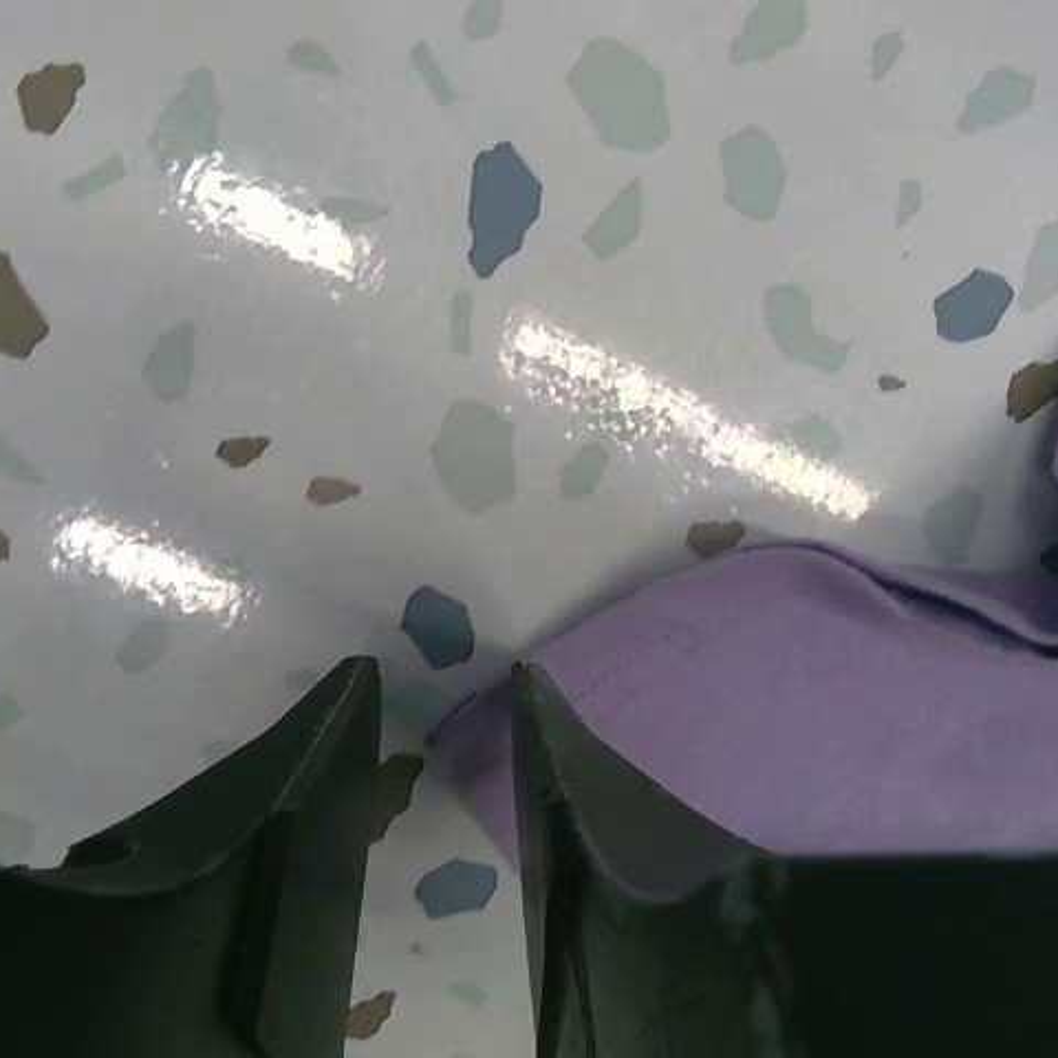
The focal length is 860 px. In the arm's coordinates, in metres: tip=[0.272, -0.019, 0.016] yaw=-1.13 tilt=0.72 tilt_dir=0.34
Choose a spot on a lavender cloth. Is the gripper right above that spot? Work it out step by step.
Lavender cloth: at (832, 699)
Spot straight below the gripper: (440, 666)
Offset right in the picture ≈ 0.073 m
Offset up in the picture ≈ -0.007 m
Picture right, in the arm's axes = (cos(yaw), sin(yaw)) = (cos(-1.13), sin(-1.13)) = (0.427, -0.904)
Picture up, in the arm's axes = (-sin(yaw), cos(yaw)) = (0.904, 0.427)
Move = offset right × picture right + offset up × picture up = 0.073 × (0.427, -0.904) + (-0.007) × (0.904, 0.427) = (0.025, -0.069) m
Target = tip + move = (0.272, -0.019) + (0.025, -0.069) = (0.297, -0.088) m
Distance to move = √(0.025² + (-0.069)²) = 0.073 m
Lined up (within 0.02 m)? 0.073 ≥ 0.02, so no
